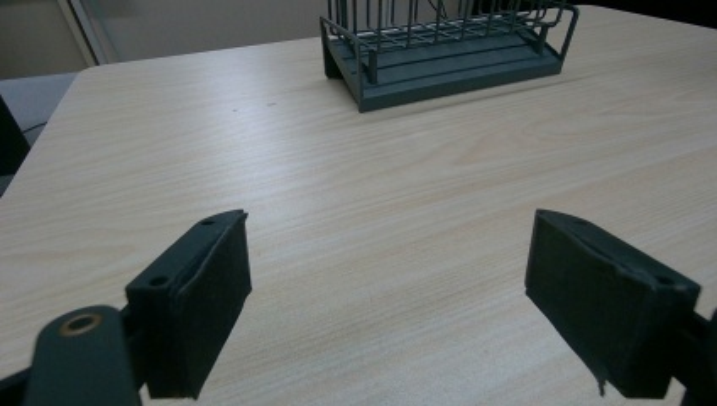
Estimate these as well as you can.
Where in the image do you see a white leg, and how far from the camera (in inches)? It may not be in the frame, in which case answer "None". None
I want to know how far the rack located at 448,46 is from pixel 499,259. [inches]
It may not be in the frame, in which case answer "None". Approximately 10.4 in.
